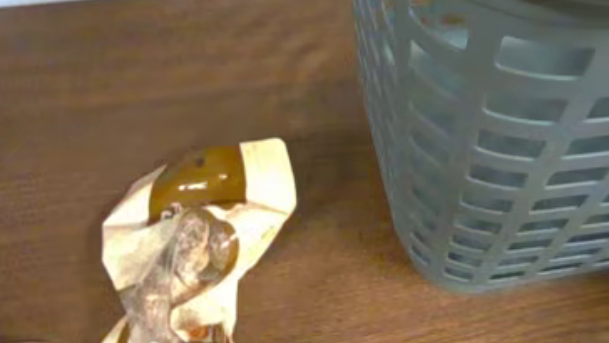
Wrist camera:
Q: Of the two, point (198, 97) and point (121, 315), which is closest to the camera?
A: point (121, 315)
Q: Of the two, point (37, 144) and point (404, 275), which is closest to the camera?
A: point (404, 275)
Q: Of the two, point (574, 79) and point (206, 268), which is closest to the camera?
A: point (574, 79)
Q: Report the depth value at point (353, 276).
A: approximately 37.1 cm
